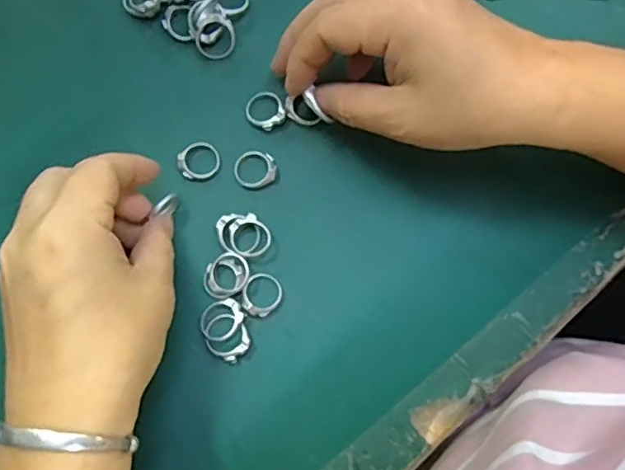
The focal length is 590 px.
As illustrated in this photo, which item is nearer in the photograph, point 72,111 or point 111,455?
point 111,455

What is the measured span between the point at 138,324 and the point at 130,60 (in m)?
0.165

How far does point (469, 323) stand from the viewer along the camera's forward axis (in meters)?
0.295

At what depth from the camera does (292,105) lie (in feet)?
1.016

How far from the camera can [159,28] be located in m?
0.323

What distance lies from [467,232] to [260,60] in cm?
14.4

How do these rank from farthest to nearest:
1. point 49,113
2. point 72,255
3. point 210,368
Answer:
1. point 49,113
2. point 210,368
3. point 72,255

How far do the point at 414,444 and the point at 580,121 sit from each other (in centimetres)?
16.0

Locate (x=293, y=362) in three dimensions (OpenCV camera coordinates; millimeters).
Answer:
(-9, 62, 285)

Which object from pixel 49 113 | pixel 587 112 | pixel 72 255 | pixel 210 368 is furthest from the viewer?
pixel 49 113

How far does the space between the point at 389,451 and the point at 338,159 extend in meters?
0.145

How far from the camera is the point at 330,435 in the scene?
278mm

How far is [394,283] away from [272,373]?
0.248ft

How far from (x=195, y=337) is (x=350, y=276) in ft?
0.270

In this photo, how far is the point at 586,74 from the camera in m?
0.248

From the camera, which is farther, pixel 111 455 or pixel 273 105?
pixel 273 105

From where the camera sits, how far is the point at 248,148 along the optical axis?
12.05 inches

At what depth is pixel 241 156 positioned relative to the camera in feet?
1.001

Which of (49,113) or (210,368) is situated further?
(49,113)

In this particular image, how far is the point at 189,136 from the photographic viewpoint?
1.005ft

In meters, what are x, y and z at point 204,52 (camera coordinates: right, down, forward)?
(-0.059, -0.100, 0.318)

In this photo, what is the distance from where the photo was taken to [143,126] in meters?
0.308

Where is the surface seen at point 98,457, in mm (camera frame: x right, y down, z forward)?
(-77, 80, 208)
